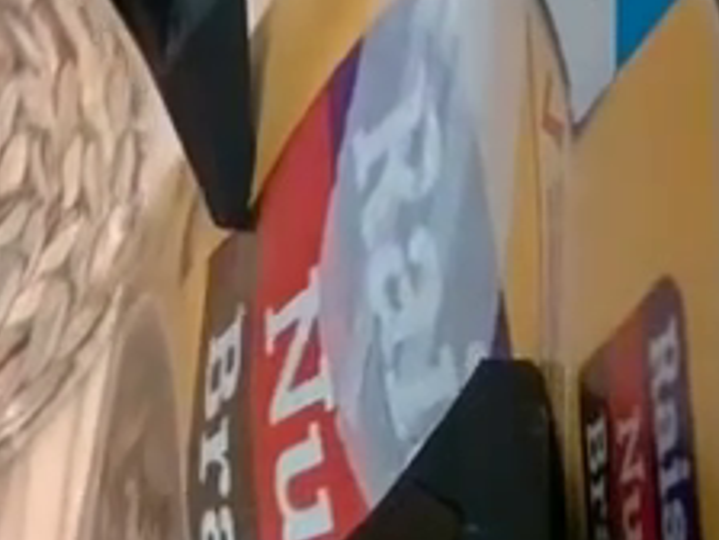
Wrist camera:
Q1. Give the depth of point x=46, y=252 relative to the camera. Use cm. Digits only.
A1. 48.1

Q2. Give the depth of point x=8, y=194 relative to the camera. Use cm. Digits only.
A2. 48.1

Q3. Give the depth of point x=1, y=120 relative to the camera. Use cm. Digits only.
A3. 48.7

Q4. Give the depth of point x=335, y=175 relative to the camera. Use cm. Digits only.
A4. 15.8

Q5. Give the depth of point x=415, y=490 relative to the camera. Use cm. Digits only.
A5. 7.5

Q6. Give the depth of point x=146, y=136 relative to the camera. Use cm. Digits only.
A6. 51.4

